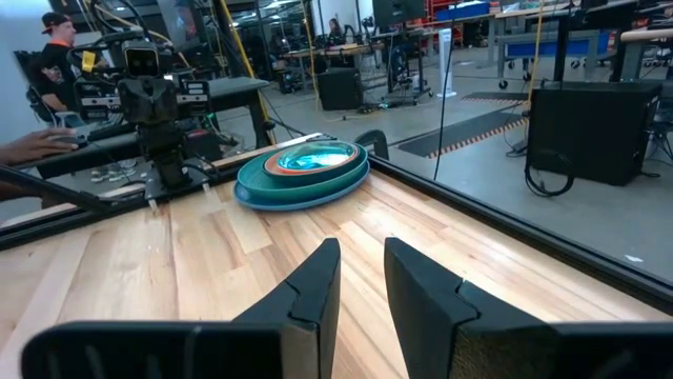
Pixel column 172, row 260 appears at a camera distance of 48.9 cm.
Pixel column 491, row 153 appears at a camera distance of 270.9 cm.
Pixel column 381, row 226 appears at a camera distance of 48.7 cm.
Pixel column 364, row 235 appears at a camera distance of 47.4 cm.
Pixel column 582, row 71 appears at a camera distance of 324.7 cm.
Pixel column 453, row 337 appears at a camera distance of 6.4 cm.
